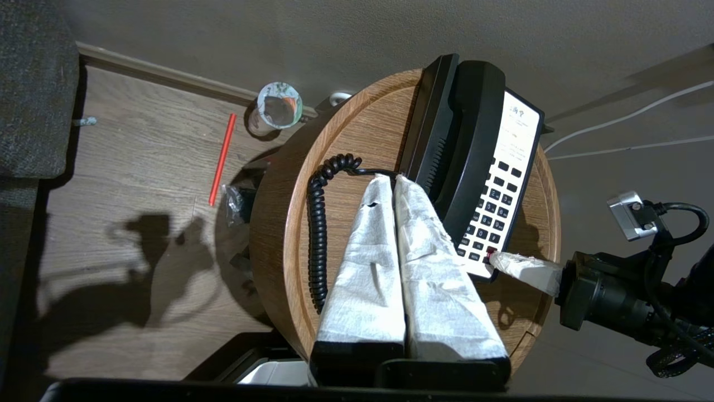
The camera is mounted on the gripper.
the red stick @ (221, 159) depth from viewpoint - 87.7 centimeters
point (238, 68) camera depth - 68.6 centimeters
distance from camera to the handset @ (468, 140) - 32.9 centimeters
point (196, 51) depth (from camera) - 62.8 centimeters
